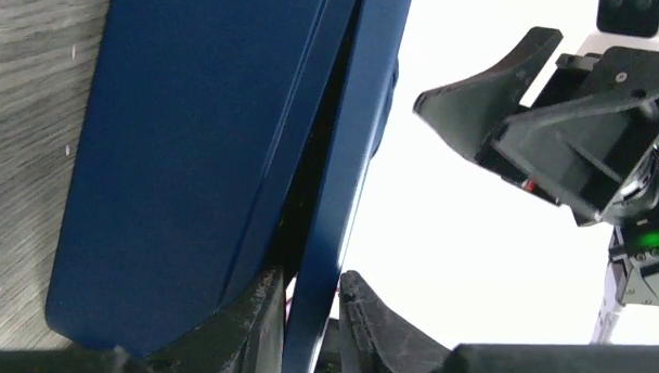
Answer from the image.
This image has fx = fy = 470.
<question>How far does the spot at pixel (247, 211) lie from the point of view of this shot? Answer in mm. Answer in JSON.</question>
<answer>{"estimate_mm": 130}</answer>
<question>What's the z-distance of the spot at pixel (285, 174) from the camera? Answer in mm. Answer in JSON.</question>
<answer>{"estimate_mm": 129}</answer>
<question>The spot at pixel (463, 9) — depth? Answer in mm. Answer in JSON.</question>
<answer>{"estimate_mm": 662}</answer>
